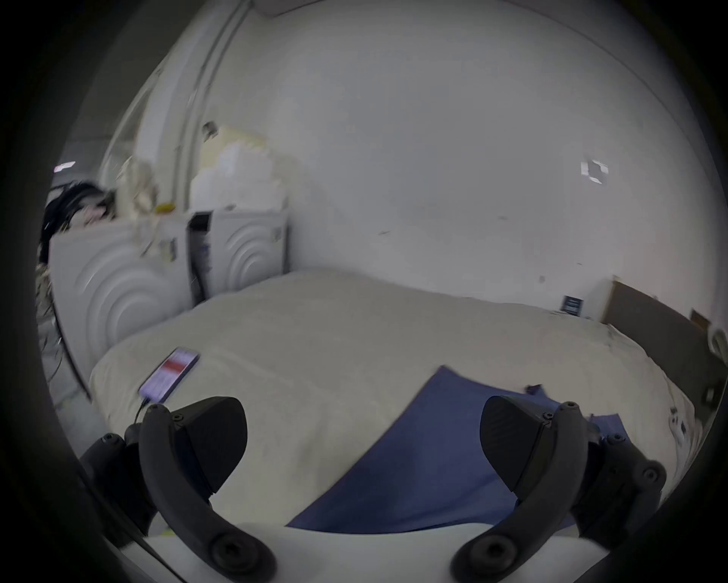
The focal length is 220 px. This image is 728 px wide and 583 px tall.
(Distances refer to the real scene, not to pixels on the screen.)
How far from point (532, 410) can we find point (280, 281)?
3.256 ft

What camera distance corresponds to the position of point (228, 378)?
0.369 metres

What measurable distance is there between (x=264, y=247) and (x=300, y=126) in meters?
0.869

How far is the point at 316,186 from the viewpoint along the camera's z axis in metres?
1.216

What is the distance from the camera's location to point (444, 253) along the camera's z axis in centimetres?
112.4

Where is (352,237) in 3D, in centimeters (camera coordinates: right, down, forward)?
(-7.0, -32.8, 124.7)

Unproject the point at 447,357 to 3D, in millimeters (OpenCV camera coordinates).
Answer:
(227, 179, 543)

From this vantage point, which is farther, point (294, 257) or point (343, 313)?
point (294, 257)

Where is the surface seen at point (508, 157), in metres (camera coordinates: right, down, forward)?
(0.791, -0.744, 0.856)

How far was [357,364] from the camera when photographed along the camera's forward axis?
1.597 feet

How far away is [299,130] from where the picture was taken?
112.8cm

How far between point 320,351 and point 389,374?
7.02 inches

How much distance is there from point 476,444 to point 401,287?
0.881 m

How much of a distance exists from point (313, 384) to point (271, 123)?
5.612 feet

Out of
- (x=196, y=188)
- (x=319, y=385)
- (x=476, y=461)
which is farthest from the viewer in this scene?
(x=196, y=188)

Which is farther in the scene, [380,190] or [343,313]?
[380,190]

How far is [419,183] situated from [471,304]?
0.698 m

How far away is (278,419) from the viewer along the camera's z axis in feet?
1.020

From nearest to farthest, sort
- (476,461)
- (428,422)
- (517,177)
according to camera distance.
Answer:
(476,461)
(428,422)
(517,177)

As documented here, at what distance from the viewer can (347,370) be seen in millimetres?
461

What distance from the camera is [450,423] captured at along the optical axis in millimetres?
334

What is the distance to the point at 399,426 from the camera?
329mm

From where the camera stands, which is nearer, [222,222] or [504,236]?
[222,222]
